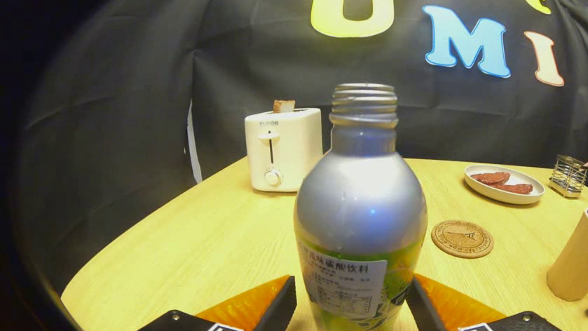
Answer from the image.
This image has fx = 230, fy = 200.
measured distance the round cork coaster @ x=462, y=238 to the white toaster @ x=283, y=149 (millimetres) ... 305
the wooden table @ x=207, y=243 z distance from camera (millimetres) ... 284
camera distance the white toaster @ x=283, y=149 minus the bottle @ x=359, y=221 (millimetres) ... 296
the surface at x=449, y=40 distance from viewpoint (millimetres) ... 516
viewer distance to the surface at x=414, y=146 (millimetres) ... 642
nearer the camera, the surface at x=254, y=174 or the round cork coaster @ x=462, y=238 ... round cork coaster @ x=462, y=238
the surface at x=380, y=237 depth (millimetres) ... 76
